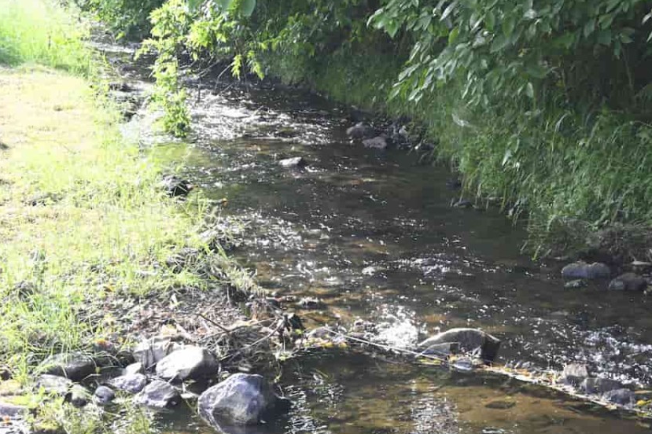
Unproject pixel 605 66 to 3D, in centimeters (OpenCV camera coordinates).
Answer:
(229, -124, 747)

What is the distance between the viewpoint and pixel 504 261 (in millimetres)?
6824

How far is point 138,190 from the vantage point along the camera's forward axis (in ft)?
23.8

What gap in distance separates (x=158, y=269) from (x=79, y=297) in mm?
610

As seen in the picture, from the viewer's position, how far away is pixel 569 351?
16.9 ft

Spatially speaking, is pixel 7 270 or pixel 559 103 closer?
pixel 7 270

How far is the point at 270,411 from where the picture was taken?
14.1ft

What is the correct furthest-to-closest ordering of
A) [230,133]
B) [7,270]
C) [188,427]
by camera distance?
[230,133] → [7,270] → [188,427]

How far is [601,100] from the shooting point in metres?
7.66

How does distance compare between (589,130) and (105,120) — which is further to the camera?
(105,120)

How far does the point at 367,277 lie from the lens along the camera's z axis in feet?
21.1

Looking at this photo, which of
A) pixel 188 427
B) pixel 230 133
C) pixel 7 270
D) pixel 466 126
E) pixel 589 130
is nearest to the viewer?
pixel 188 427

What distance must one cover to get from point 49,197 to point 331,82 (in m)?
8.07

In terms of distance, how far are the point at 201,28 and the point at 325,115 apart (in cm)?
381

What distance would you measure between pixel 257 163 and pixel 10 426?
6.55m

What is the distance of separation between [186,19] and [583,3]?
5.06m

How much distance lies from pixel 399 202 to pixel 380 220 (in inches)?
27.7

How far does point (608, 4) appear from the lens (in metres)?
5.99

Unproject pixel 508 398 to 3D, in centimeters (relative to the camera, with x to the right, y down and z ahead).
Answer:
(89, 88, 451)

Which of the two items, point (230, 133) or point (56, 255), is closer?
point (56, 255)

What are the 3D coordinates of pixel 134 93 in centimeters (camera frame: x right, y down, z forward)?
(-294, -191, 1421)

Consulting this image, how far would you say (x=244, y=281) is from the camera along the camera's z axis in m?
5.73

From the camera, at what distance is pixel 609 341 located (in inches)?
207
